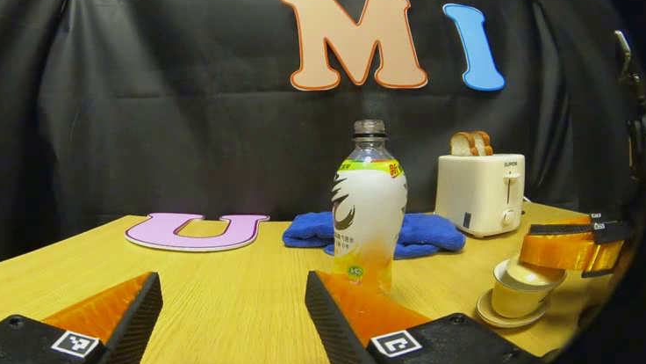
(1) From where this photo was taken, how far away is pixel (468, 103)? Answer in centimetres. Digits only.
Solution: 71.1
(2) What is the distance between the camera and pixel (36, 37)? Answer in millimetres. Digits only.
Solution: 359
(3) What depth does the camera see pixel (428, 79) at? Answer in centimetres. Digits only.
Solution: 67.9
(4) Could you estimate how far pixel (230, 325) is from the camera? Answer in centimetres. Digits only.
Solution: 24.1
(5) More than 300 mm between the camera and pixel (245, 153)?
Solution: yes
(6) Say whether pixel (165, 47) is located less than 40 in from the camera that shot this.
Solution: yes
